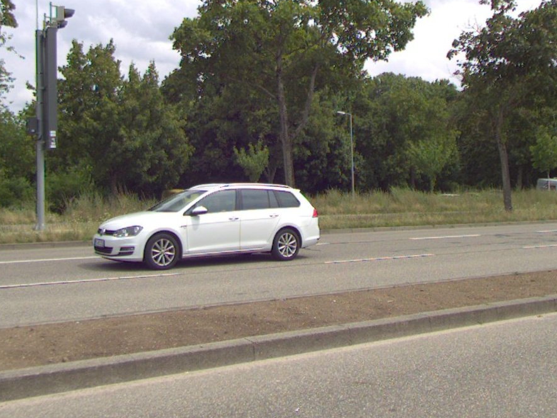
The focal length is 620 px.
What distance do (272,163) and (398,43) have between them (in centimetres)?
2413

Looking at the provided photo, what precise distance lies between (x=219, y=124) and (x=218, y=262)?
3393cm

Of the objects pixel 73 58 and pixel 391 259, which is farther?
pixel 73 58

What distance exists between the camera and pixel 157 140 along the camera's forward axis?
135 feet

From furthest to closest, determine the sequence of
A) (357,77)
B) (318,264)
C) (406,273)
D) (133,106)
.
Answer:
(133,106) → (357,77) → (318,264) → (406,273)

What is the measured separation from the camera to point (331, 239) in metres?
12.8

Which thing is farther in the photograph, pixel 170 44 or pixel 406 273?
pixel 170 44

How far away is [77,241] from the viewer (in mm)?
16086

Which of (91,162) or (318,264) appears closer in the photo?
(318,264)

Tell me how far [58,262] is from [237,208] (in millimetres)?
3409

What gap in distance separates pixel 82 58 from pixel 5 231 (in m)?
24.7

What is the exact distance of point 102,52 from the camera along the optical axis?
1466 inches

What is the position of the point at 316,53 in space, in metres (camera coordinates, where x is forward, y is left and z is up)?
(21.08, -1.30, 5.11)

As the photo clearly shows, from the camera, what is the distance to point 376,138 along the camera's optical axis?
2021 inches

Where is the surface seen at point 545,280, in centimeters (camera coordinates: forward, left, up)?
(813, -336, -86)

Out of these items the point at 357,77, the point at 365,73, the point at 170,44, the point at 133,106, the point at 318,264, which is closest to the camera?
the point at 318,264

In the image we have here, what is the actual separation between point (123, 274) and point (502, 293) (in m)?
5.37

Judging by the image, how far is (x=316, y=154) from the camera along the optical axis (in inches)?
1871

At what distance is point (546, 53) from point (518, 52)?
6.83ft

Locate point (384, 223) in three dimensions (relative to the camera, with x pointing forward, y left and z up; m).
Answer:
(22.41, -3.76, -0.48)

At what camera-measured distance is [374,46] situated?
22.6 meters

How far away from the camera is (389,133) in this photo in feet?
189

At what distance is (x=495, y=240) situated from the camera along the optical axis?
15329 mm
